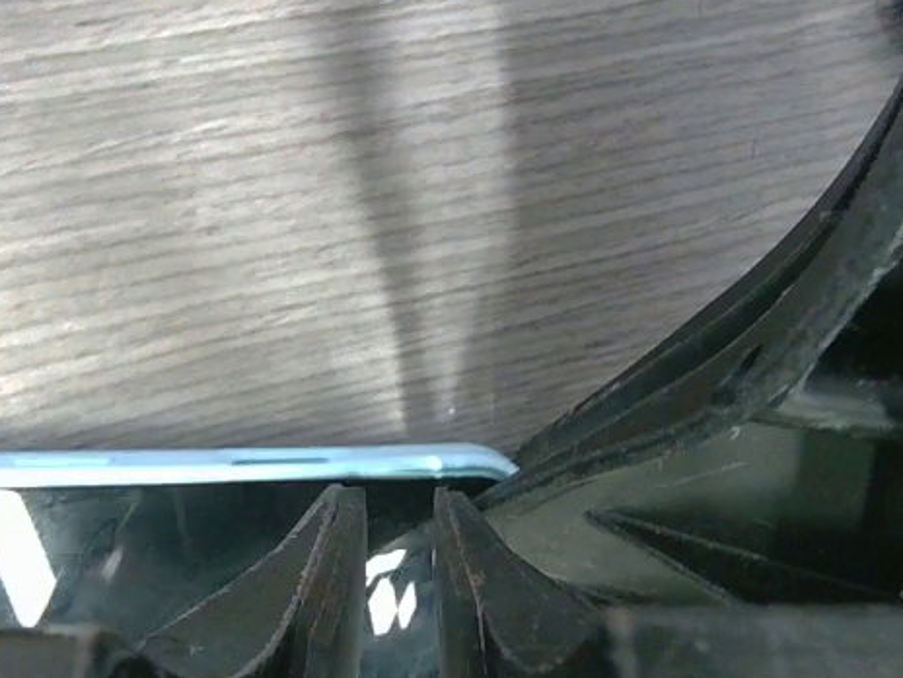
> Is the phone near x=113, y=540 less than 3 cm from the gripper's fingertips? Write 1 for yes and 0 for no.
0
